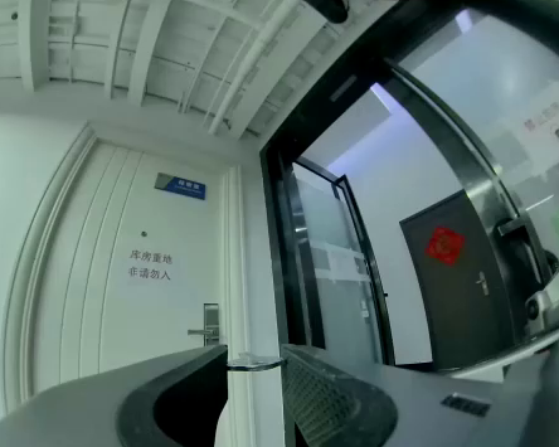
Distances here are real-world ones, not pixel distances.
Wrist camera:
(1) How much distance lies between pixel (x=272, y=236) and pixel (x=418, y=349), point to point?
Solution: approx 216.7 cm
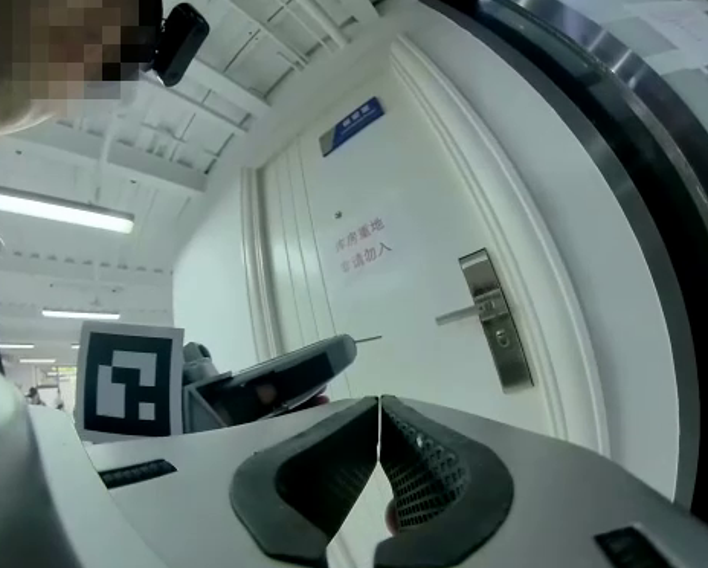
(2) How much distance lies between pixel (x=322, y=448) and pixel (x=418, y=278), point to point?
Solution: approx 54.5 cm
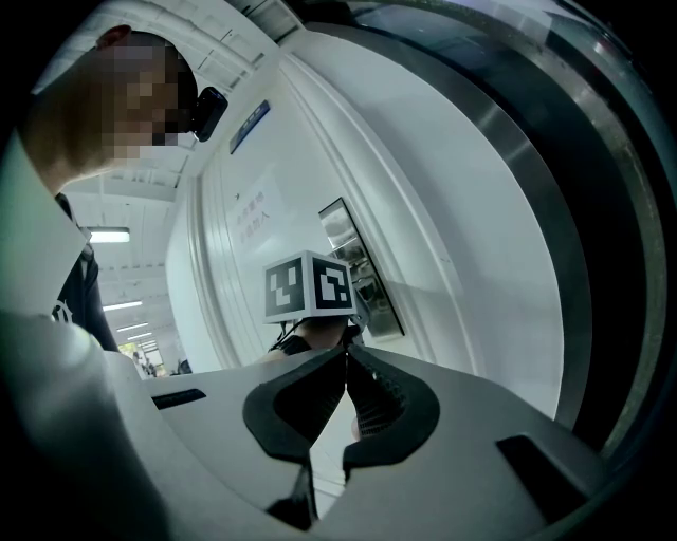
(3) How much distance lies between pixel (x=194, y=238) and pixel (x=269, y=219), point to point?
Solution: approx 63.8 cm
